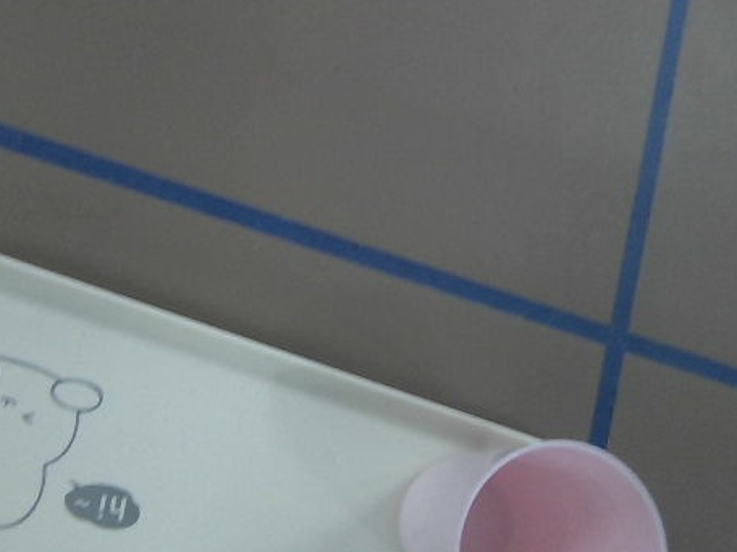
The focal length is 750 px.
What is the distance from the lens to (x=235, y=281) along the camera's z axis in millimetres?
314

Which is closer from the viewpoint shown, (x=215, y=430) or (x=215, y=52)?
(x=215, y=430)

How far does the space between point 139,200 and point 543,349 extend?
0.19m

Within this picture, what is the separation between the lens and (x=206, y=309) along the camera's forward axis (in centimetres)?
30.8

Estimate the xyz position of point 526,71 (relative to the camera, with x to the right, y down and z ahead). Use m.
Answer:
(0.076, -0.098, 0.374)

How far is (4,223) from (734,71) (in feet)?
1.20

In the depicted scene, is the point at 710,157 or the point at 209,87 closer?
the point at 209,87

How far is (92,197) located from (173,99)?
0.181ft

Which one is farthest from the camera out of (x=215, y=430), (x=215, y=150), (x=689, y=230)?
(x=689, y=230)

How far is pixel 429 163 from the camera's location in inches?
13.77

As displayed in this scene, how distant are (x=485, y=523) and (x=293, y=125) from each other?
0.629ft

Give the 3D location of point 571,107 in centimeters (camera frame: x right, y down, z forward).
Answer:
(9.9, -8.2, 37.7)

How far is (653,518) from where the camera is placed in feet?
0.82

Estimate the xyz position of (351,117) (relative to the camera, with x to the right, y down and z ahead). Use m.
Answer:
(-0.008, -0.071, 0.343)

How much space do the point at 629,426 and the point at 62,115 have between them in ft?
0.94

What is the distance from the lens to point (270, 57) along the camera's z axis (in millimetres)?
337

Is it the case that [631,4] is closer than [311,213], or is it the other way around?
[311,213]

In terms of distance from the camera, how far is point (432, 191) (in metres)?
0.35

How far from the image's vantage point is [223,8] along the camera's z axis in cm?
33.5

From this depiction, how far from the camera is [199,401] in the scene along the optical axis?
0.977 ft

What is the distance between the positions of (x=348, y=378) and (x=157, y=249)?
95 mm

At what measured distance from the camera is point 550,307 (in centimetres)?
35.4

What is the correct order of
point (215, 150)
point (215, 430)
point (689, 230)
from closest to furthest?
1. point (215, 430)
2. point (215, 150)
3. point (689, 230)
